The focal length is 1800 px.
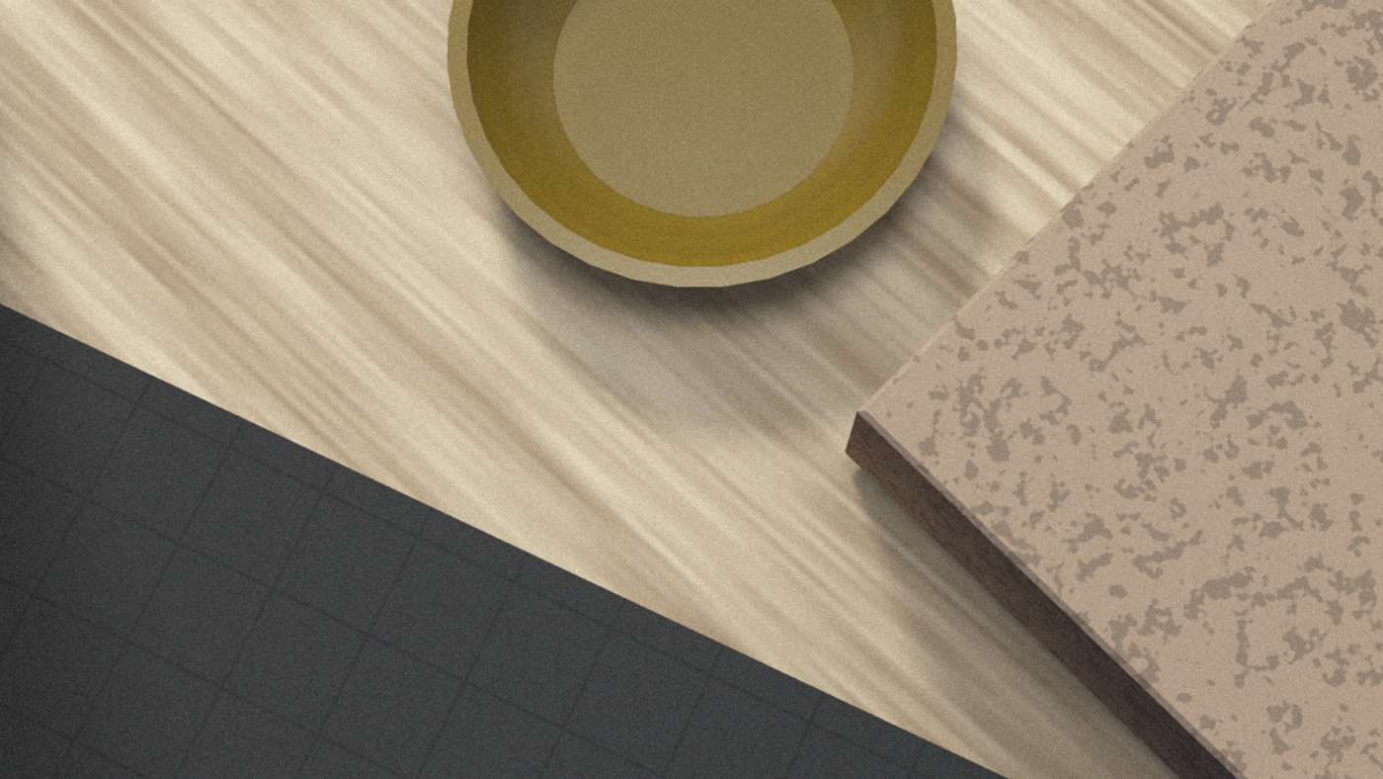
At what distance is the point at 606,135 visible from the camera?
0.920 ft

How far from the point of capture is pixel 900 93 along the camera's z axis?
0.274m

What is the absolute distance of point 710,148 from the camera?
27.9cm

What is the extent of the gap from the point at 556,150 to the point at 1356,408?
0.402 feet

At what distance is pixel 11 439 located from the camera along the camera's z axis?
0.275 metres

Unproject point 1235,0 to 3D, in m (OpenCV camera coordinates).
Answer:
(0.087, -0.062, 0.287)

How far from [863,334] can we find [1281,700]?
0.272ft

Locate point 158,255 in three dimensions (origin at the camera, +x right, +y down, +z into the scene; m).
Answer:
(-0.084, -0.021, 0.282)

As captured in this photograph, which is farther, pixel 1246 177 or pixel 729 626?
pixel 729 626

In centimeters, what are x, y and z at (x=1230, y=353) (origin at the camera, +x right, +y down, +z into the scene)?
(7.2, -0.5, 24.0)

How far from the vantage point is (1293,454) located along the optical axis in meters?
0.237

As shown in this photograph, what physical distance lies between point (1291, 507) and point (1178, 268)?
0.035 m

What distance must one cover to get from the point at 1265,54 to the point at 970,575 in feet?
0.280

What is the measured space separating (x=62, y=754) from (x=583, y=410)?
9.2cm

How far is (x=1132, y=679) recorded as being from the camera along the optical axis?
0.233 meters

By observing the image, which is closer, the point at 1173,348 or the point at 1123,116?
the point at 1173,348

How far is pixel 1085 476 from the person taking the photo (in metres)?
0.237

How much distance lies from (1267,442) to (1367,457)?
1.3 centimetres

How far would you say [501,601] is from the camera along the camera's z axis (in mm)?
267

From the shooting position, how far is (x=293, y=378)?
0.910 ft

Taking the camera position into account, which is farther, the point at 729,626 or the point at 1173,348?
the point at 729,626
